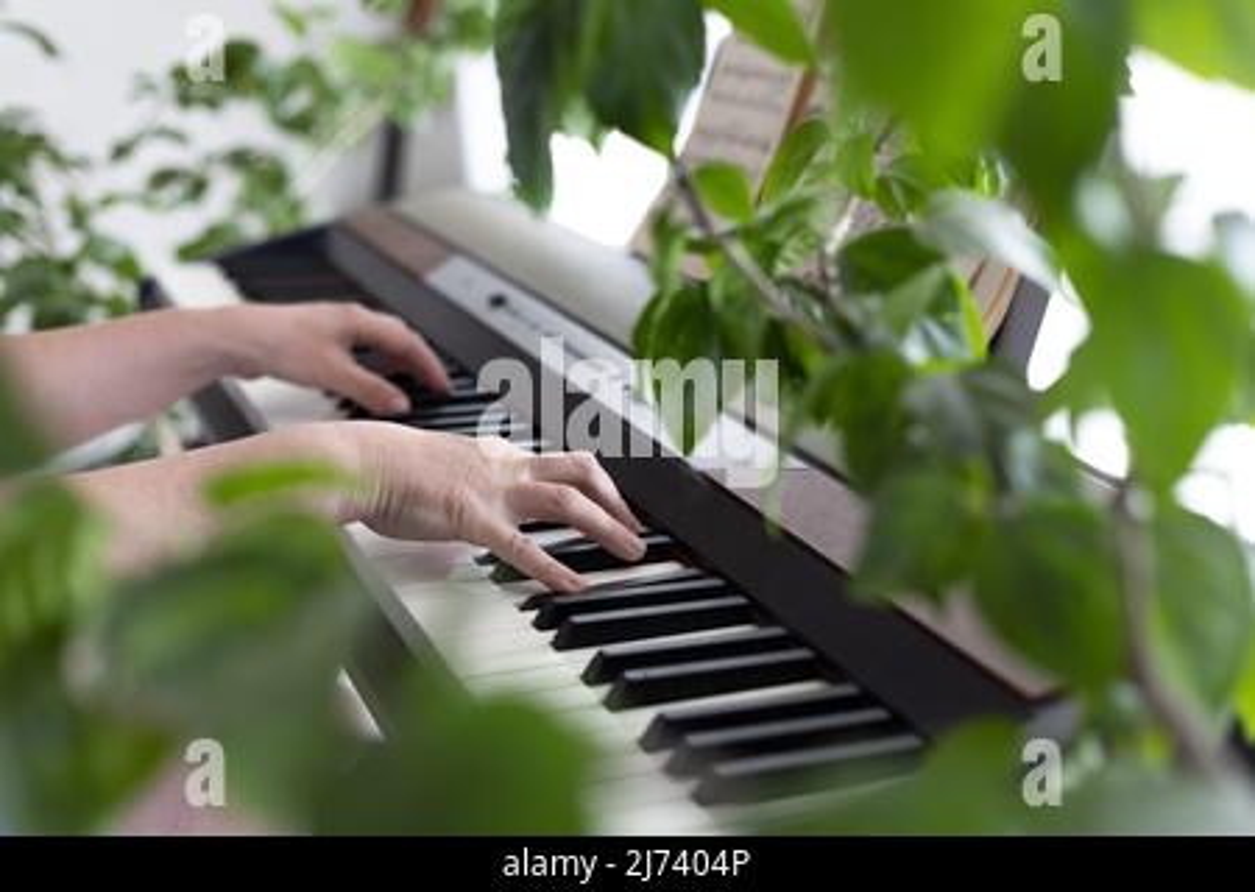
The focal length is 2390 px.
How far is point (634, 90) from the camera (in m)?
1.293
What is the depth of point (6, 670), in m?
1.069
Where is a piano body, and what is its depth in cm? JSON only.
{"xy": [662, 628], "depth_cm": 182.0}
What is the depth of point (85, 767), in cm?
105.6
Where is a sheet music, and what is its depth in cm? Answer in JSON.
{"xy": [743, 110], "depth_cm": 252.5}
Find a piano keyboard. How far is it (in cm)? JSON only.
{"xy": [609, 642], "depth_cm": 181.7}
